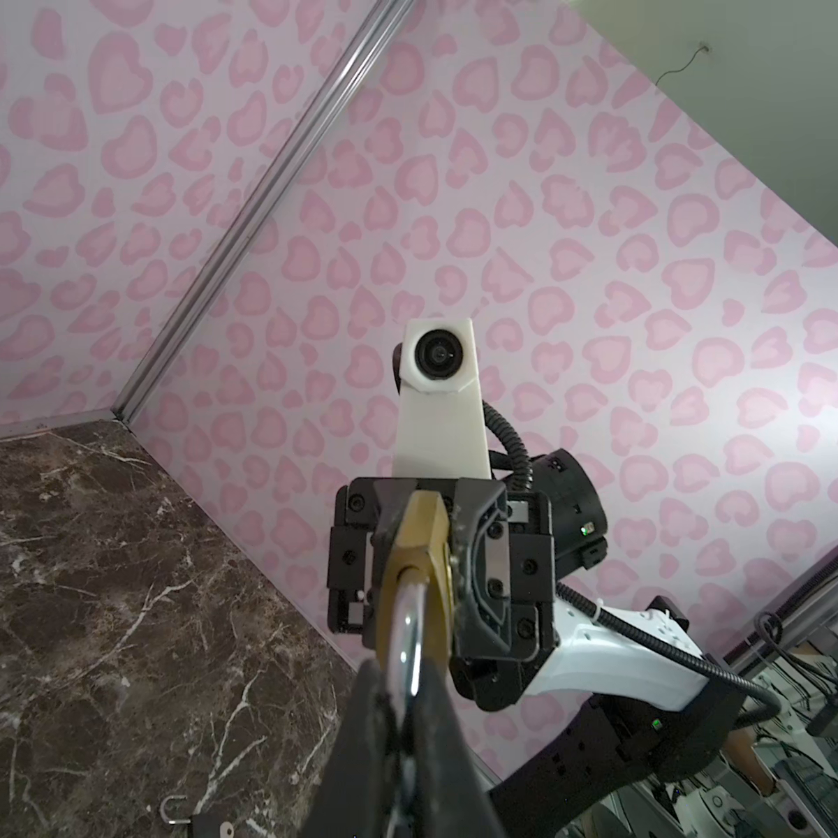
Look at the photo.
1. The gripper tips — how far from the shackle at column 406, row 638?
around 0.012 m
